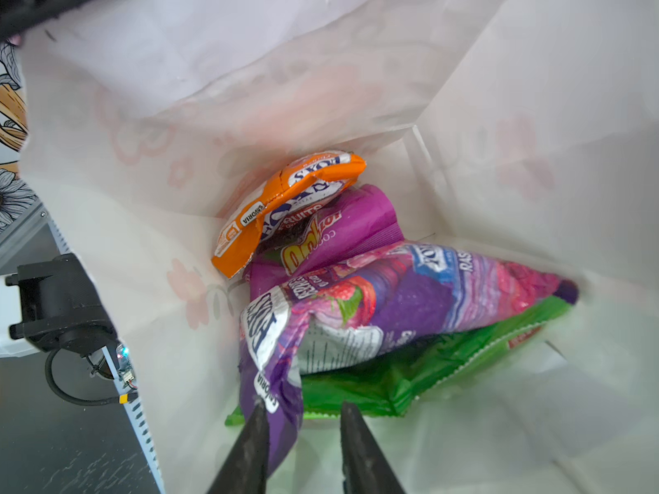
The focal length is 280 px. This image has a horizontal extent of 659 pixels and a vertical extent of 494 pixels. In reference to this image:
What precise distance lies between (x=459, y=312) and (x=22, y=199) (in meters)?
0.69

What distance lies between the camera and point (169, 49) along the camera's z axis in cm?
9.4

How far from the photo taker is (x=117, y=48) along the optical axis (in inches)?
3.33

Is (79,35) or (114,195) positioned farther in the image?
(114,195)

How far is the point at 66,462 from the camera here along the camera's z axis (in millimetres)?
328

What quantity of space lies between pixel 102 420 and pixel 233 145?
1.346 feet

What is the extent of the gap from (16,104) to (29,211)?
191 millimetres

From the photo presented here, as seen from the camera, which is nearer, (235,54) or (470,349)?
(235,54)

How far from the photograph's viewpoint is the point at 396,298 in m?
0.11

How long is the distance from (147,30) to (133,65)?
13 mm

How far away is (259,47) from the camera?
0.11 m

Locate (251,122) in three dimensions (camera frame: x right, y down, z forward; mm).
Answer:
(-43, -63, 150)

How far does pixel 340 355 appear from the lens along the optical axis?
0.382 feet

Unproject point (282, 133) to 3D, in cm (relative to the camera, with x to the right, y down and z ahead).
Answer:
(-3.0, -6.5, 17.4)

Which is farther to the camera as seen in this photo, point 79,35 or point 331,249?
point 331,249

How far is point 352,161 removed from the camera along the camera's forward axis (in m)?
0.17

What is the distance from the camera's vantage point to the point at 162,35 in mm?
89

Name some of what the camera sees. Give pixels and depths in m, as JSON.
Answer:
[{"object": "magenta packet", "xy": [347, 222], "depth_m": 0.191}, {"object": "green packet", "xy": [408, 381], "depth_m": 0.128}]
